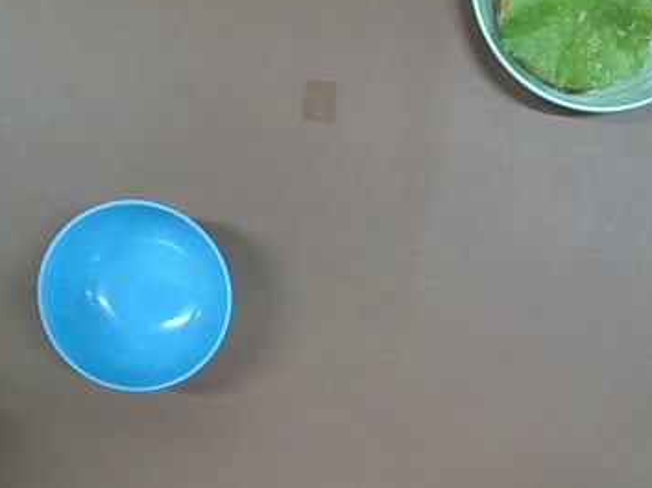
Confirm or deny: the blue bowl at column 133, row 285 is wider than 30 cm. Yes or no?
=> no
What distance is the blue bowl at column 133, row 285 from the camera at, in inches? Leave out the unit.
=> 21.6
